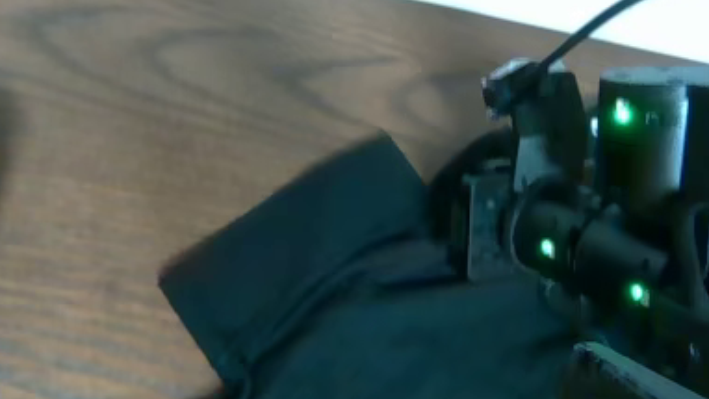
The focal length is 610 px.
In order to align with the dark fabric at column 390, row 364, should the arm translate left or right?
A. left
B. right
B.
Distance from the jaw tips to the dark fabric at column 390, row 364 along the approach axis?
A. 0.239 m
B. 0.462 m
A.
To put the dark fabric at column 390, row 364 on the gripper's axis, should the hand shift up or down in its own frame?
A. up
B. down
B.
